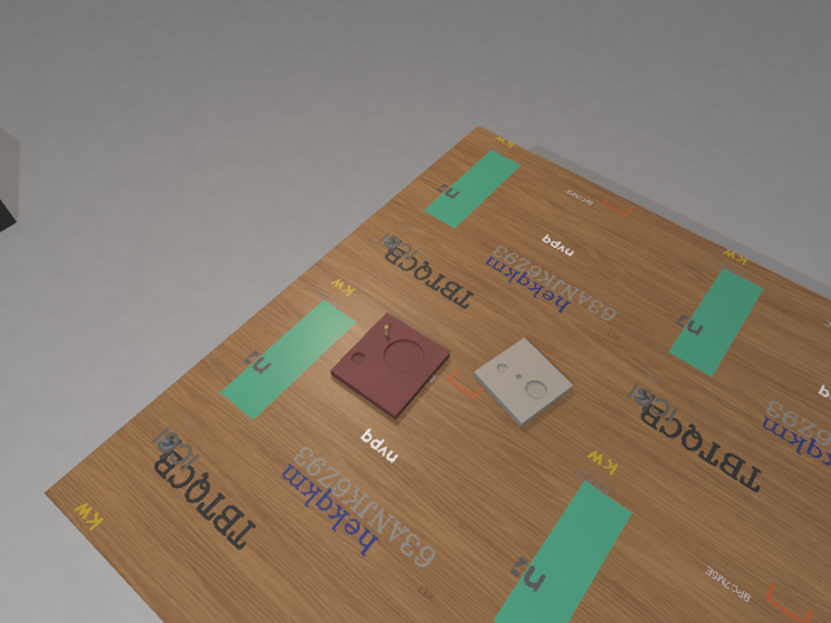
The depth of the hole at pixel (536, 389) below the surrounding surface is 4mm.
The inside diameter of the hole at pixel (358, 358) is 16mm.
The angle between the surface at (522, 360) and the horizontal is 0°.
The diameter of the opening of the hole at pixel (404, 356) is 48mm.
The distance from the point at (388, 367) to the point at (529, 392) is 166mm.
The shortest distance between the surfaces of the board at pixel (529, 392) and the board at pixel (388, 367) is 37mm.
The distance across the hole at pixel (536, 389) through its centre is 25mm.
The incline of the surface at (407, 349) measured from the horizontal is 1°.
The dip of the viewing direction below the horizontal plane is 54°.
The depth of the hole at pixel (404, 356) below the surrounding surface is 4mm.
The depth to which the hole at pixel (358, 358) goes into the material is 3mm.
